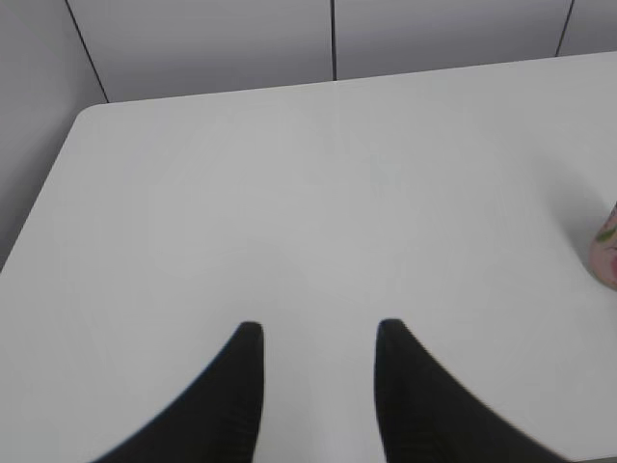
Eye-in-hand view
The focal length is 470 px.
How far in the gripper's pointing direction does the bottle lie beyond the fingertips?
1. 0.280 metres 2. 0.138 metres
1
how far left-right is the bottle relative to the hand
1. 0.251 metres left 2. 0.251 metres right
2
